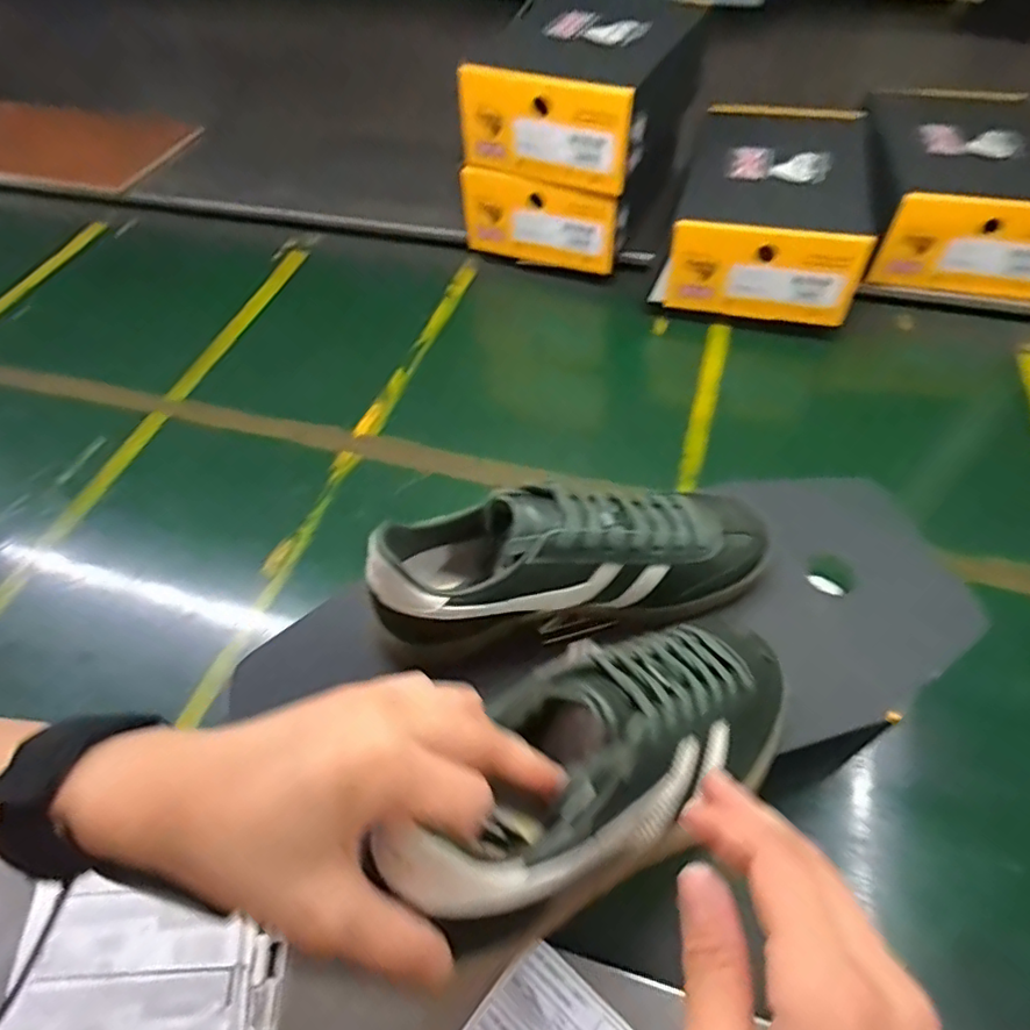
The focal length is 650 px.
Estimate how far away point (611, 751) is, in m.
0.275
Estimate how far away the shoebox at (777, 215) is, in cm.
78.9
